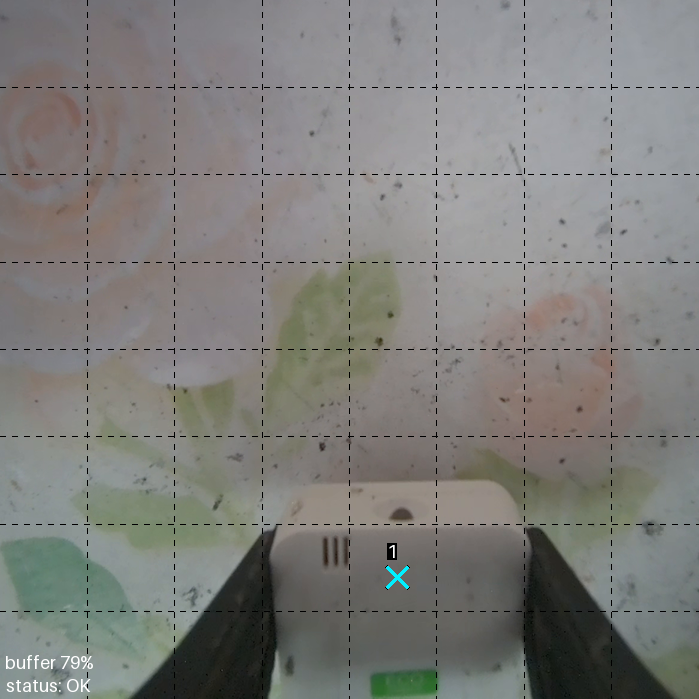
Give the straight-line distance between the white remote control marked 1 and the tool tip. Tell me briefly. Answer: Straight-line range from the fingertips to the white remote control marked 1: 1.6 centimetres.
